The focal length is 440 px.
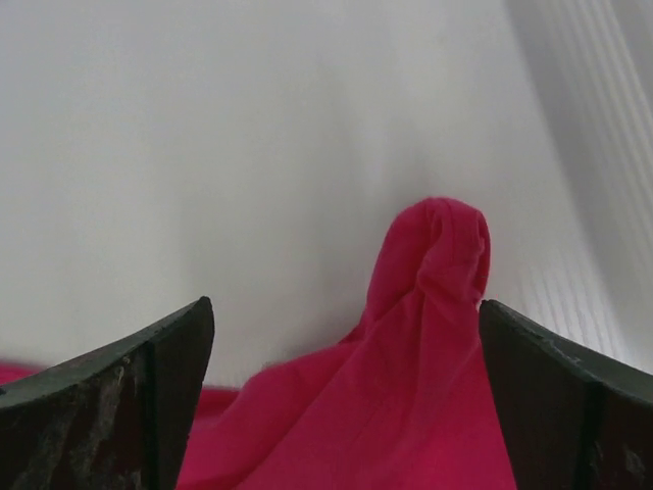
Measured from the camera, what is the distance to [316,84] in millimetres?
254

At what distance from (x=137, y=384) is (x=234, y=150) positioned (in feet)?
0.617

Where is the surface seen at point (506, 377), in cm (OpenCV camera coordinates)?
(5.1, 3.7, 12.0)

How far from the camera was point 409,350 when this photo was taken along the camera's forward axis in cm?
18.7

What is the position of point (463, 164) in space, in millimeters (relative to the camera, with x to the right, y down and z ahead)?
(72, -42, 227)

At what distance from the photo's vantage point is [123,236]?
0.920ft

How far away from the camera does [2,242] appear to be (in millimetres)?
307

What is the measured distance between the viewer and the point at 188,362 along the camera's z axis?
0.127 m

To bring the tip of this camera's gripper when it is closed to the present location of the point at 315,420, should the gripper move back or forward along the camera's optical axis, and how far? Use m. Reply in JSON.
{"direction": "forward", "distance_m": 0.046}

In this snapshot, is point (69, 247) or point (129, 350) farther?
point (69, 247)

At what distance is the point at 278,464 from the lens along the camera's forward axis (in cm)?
19.8

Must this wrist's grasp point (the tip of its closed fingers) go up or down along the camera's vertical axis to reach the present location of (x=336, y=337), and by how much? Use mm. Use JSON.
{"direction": "down", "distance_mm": 28}

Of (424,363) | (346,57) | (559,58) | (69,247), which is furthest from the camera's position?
(69,247)

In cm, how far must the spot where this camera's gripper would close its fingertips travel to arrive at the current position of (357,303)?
8.8

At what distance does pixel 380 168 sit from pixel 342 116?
38 mm

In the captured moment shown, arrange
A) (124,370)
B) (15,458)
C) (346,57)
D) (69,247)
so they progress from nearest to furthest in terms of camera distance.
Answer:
(15,458), (124,370), (346,57), (69,247)

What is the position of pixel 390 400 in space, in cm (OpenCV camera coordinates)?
(2.8, 6.8, 19.0)

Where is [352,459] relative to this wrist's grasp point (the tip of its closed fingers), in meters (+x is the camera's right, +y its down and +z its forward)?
(0.005, 0.074, 0.045)

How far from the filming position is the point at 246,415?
0.209 metres

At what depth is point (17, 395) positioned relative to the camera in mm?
76

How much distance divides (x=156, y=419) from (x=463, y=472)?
0.497 ft

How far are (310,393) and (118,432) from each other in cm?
12.3

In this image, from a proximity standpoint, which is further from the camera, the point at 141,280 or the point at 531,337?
the point at 141,280

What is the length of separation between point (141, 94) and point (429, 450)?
10.46 inches

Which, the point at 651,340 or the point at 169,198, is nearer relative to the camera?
the point at 651,340

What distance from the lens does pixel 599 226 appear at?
20.6 centimetres

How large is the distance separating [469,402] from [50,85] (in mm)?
327
